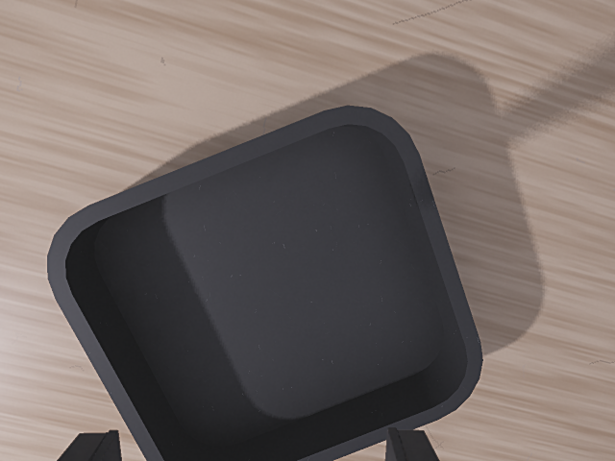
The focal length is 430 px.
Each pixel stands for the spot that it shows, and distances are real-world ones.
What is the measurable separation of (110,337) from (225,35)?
139 millimetres

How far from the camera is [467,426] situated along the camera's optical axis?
23.4 cm

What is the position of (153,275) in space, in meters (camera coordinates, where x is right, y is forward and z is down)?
(-0.072, 0.202, 0.021)

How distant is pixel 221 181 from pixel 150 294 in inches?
2.50

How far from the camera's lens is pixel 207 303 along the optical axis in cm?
20.6

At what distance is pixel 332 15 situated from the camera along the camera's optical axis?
0.186 metres

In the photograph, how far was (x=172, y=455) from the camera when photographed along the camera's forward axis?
19.9 centimetres

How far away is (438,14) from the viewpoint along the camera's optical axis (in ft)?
0.620

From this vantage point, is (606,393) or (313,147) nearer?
(313,147)

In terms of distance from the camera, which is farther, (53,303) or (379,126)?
(53,303)

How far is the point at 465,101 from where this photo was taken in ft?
0.648

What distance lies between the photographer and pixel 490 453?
0.239 meters

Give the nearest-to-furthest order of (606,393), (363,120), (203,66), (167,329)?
(363,120) → (203,66) → (167,329) → (606,393)

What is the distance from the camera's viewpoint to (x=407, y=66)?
193mm

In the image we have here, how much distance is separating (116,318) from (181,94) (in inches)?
4.13

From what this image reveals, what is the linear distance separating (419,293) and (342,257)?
43 millimetres

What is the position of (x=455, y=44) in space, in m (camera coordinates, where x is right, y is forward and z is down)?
(0.065, 0.192, -0.082)
